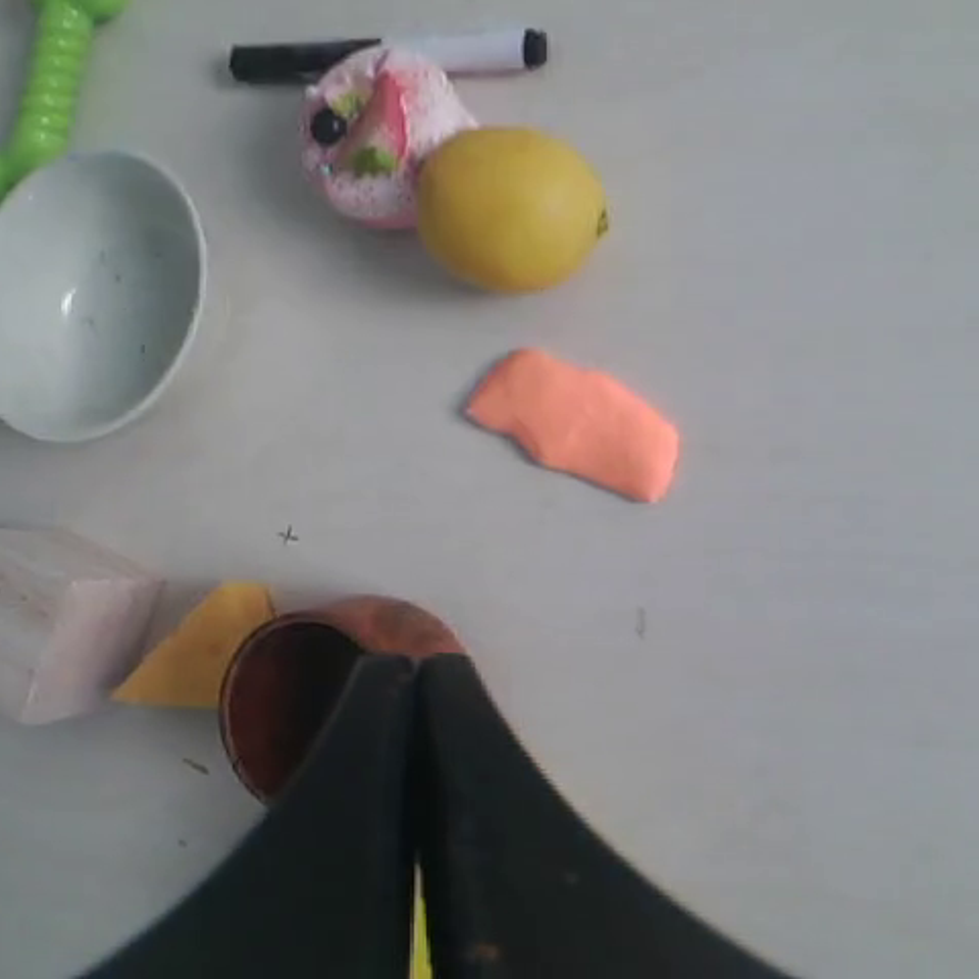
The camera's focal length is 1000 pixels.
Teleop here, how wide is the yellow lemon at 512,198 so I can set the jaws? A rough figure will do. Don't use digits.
Six centimetres

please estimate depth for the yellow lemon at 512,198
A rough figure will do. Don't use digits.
Thirty-four centimetres

